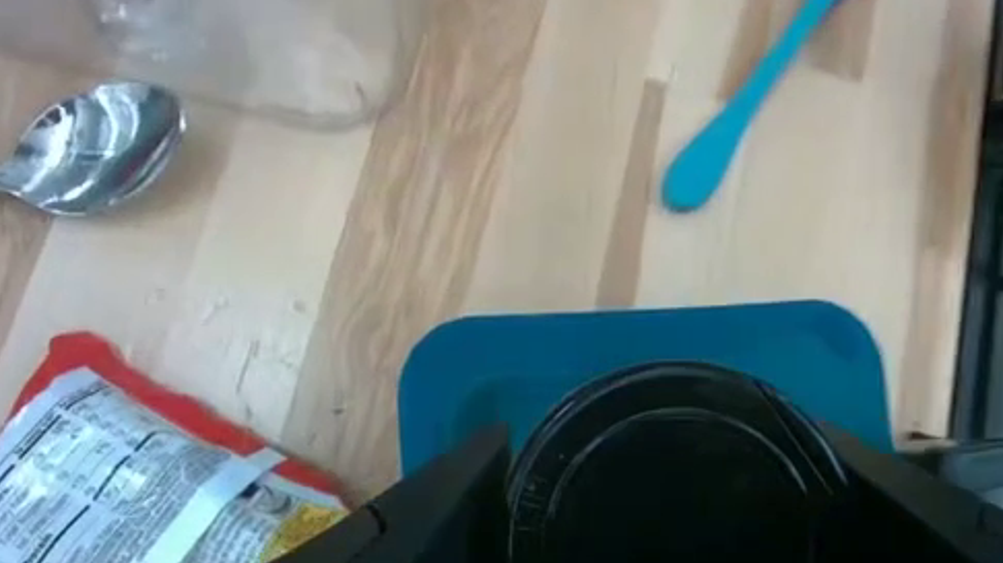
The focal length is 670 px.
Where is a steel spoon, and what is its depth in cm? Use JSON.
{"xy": [95, 147], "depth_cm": 20.7}
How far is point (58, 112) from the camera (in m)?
0.21
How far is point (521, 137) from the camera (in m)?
0.25
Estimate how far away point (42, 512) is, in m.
0.17
